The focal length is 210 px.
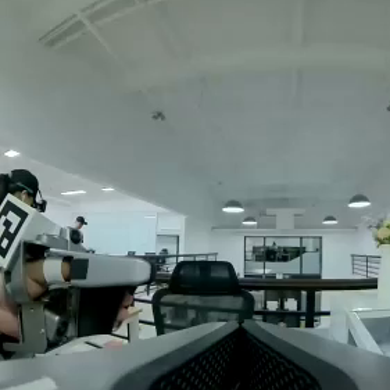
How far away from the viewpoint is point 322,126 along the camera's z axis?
3.136m

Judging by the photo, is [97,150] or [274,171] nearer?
[97,150]

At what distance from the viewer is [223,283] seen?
3.294ft

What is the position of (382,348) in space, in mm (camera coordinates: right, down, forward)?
(722, 618, 486)

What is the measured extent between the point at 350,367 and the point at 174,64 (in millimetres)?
3060

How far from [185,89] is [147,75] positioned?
54.9 cm

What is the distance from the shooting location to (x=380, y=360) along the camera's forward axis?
1.62 inches

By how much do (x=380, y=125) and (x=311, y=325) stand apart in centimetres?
357.9

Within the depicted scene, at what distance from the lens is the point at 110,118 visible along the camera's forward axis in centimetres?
293.8

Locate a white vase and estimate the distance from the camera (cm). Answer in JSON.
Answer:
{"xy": [387, 268], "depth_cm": 57.9}

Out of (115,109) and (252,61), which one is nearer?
(252,61)

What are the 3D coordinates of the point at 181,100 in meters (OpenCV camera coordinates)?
(-0.239, -1.406, 3.101)

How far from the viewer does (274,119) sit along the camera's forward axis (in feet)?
10.782

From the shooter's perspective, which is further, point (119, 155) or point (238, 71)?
point (119, 155)

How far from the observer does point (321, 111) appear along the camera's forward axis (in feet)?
9.454

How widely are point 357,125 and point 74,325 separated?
4149 millimetres

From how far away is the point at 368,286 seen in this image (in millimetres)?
972

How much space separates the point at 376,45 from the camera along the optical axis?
1.662 m
